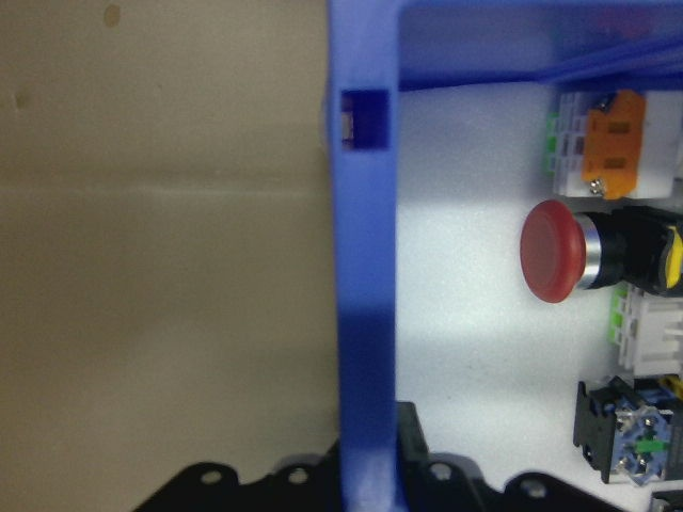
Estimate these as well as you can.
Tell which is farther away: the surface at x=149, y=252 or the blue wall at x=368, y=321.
surface at x=149, y=252

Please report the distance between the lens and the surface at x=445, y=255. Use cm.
22

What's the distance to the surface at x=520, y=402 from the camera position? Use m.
0.23

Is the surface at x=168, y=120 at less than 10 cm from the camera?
No

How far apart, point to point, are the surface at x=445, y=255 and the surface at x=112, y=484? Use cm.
24

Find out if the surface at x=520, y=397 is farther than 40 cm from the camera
No

